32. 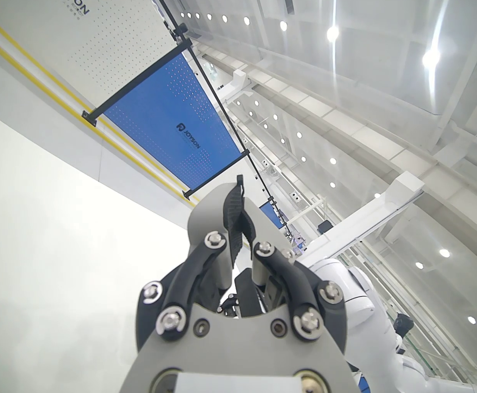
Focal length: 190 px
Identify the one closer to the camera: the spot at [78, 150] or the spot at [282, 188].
the spot at [78, 150]
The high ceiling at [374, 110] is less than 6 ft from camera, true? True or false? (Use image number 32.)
false
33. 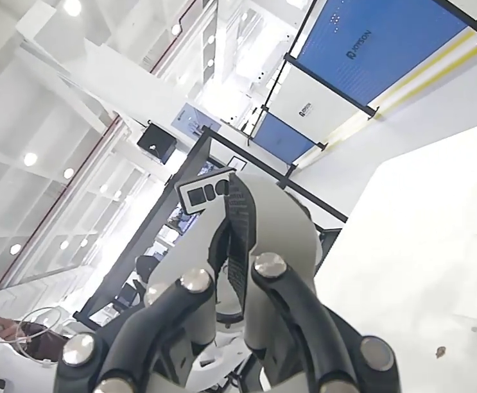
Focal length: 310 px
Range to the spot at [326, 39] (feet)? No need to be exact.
8 ft
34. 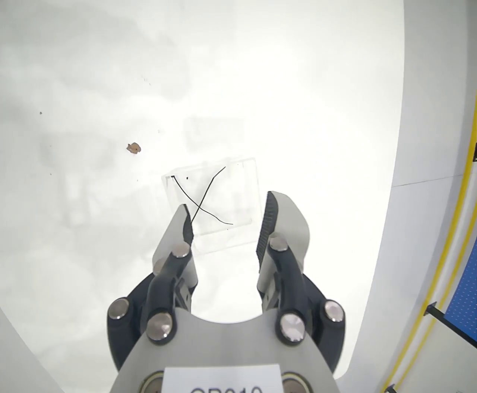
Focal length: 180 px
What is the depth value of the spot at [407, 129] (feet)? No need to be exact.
3 ft
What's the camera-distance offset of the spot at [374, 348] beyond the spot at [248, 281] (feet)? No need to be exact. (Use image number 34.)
4 ft
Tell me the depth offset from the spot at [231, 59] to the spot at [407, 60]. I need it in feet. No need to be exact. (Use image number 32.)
-12 ft
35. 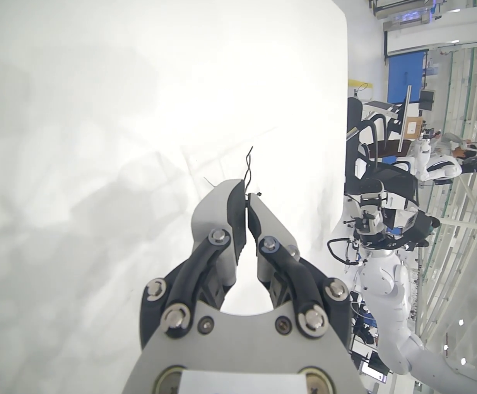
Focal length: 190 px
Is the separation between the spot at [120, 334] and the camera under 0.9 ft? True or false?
true
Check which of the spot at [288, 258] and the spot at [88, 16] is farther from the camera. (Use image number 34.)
the spot at [88, 16]
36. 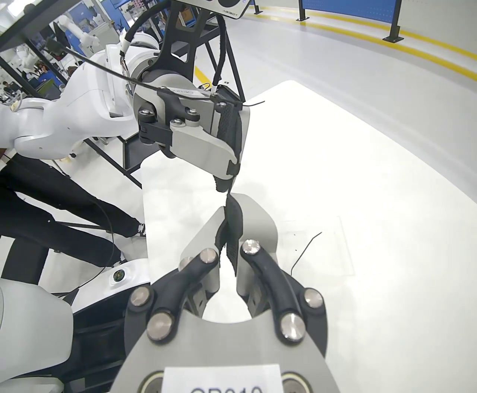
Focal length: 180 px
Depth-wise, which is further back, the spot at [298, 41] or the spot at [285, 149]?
the spot at [298, 41]
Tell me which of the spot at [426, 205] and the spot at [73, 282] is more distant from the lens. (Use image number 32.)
the spot at [426, 205]
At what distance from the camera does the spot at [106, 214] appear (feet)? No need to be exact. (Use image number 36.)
3 ft
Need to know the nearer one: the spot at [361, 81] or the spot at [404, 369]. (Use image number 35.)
the spot at [404, 369]
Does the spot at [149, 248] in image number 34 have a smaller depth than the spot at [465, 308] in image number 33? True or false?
true
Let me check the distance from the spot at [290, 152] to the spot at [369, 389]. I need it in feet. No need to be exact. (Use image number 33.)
15 ft
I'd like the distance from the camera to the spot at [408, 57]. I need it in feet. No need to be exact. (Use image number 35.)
12 ft
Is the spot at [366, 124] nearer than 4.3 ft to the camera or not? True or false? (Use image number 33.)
false
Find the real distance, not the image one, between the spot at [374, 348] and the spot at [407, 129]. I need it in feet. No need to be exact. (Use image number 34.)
6 ft
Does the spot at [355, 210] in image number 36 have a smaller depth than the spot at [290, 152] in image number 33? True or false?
true
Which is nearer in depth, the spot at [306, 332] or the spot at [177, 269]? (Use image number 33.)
the spot at [306, 332]
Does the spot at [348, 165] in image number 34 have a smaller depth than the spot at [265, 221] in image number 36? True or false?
false
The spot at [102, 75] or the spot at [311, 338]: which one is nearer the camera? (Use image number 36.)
the spot at [311, 338]
